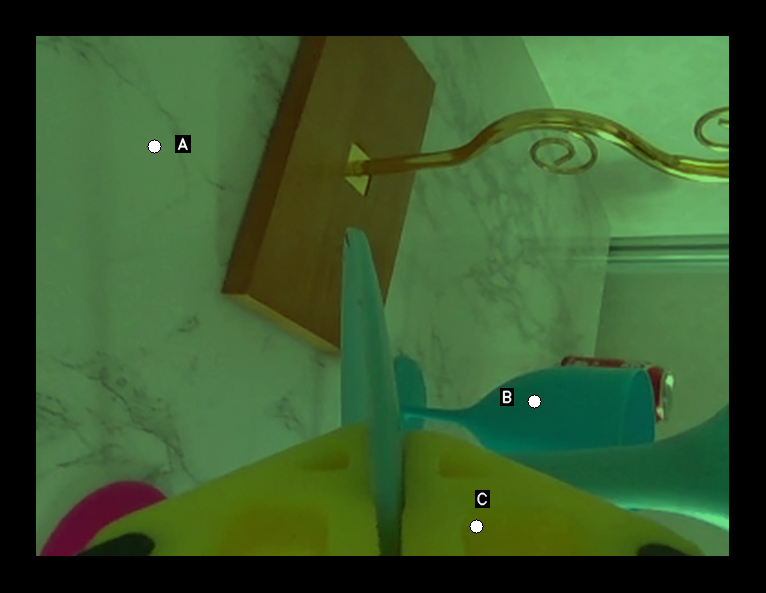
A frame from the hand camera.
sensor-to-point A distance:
32.4 cm
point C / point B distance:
37.0 cm
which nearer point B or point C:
point C
